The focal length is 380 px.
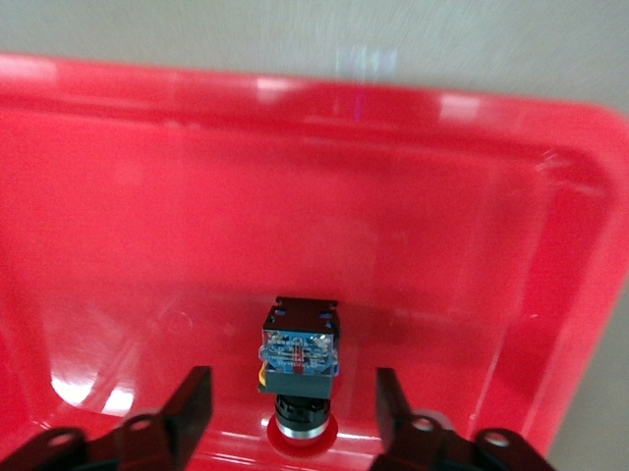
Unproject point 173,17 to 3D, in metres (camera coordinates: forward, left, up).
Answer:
(0.152, 0.058, 0.090)

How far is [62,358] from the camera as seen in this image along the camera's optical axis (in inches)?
9.64

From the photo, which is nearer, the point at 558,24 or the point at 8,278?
the point at 558,24

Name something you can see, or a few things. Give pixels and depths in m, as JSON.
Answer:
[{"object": "tray", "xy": [147, 195], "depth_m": 0.187}, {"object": "red-capped button", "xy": [299, 348], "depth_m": 0.178}]

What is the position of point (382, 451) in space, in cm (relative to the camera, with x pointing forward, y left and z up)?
(24.4, -4.2, -13.7)

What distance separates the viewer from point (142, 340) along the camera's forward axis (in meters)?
0.229

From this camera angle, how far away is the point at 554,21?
0.138m

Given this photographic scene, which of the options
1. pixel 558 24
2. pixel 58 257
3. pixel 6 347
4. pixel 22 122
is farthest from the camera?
pixel 6 347

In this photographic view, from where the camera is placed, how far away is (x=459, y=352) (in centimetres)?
20.4

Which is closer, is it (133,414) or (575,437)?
(575,437)

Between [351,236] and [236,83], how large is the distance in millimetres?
85

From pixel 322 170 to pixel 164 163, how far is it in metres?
0.075

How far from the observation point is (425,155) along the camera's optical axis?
162mm

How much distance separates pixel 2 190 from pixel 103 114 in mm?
77

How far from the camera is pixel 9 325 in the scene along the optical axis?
23.3cm

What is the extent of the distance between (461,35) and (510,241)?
9.0 cm

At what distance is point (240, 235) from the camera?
190 mm

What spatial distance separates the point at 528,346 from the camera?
18.9 centimetres
